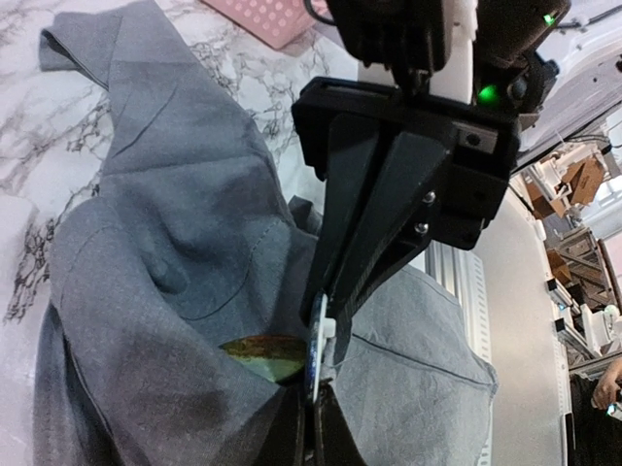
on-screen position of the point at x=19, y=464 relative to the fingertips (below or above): Below
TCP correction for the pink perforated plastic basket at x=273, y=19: Left: 4.4 cm / up: 17.1 cm
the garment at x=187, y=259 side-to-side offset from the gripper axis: Left: 7.1 cm
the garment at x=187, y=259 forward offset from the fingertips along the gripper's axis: 9.5 cm
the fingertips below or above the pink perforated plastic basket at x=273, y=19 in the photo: Below
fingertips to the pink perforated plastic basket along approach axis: 36.0 cm
